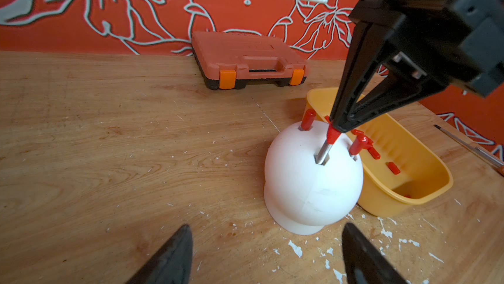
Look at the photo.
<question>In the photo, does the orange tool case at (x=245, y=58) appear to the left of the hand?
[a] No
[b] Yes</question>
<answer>[b] Yes</answer>
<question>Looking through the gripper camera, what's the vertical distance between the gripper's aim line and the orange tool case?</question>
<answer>0.007 metres up</answer>
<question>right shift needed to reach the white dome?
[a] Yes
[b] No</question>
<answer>[a] Yes</answer>
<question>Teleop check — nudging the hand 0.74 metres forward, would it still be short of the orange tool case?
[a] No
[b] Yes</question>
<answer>[a] No</answer>
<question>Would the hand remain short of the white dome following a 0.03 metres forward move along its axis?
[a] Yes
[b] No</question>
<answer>[a] Yes</answer>
